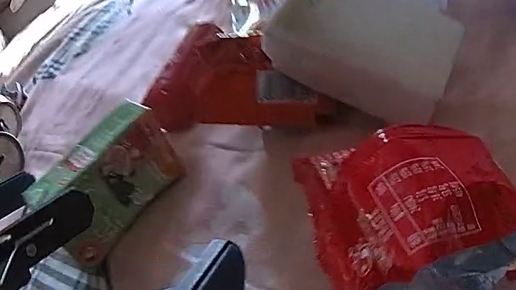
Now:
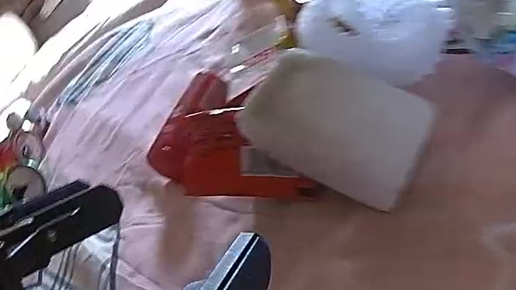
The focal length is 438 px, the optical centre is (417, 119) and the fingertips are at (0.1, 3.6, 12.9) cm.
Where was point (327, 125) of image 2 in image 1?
[357, 40]
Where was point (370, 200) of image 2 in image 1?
[402, 117]
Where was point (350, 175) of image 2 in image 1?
[381, 91]
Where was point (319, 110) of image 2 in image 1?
[349, 25]
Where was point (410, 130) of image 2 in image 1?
[443, 45]
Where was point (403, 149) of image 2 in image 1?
[437, 63]
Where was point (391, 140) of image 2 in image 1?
[424, 54]
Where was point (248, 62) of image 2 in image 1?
[251, 6]
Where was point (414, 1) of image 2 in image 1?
out of view
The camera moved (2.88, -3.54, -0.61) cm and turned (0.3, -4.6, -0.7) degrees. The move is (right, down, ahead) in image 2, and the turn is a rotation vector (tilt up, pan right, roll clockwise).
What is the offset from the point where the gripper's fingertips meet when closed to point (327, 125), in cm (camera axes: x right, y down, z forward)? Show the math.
Match in image 1: (357, 40)
Lens distortion: small
Without the rotation = (357, 40) rotated by (-0.3, 4.6, 0.7) degrees = (393, 42)
Disparity in y = 42 - 125 = -83 px
Pixels from centre = 42 - 119 = -77 px
Depth = (focal length × move down - pixels from centre × move ahead) / disparity = (438 × (-3.54) - (-77) × (-0.61)) / (-83) = (-1550.52 - 46.97) / (-83) = -1597.49 / (-83) = 19.2 cm
Right of the camera = (x - centre x) × depth / focal length = (327 - 417) × 19.2 / 438 = -3.9 cm
Down from the camera = (y - centre y) × depth / focal length = (125 - 119) × 19.2 / 438 = 0.3 cm
From the fingertips = (right, down, depth) - fingertips = (-3.9, 0.3, 19.2) - (0.1, 3.6, 12.9) = (-4.0, -3.3, 6.3) cm
If I closed now, would that point be between the fingertips? no
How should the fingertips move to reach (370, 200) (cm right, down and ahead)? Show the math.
Match in image 1: (402, 117)
Lens distortion: small
Without the rotation = (402, 117) rotated by (-0.3, 4.6, 0.7) degrees = (437, 119)
Disparity in y = 119 - 200 = -81 px
Pixels from centre = 119 - 119 = 0 px
Depth = (focal length × move down - pixels from centre × move ahead) / disparity = (438 × (-3.54) - 0 × (-0.61)) / (-81) = (-1550.52 - 0) / (-81) = -1550.52 / (-81) = 19.1 cm
Right of the camera = (x - centre x) × depth / focal length = (370 - 417) × 19.1 / 438 = -2.0 cm
Down from the camera = (y - centre y) × depth / focal length = (200 - 119) × 19.1 / 438 = 3.5 cm
From the fingertips = (right, down, depth) - fingertips = (-2.0, 3.5, 19.1) - (0.1, 3.6, 12.9) = (-2.1, -0.1, 6.2) cm
If I closed now, would that point be between the fingertips? no
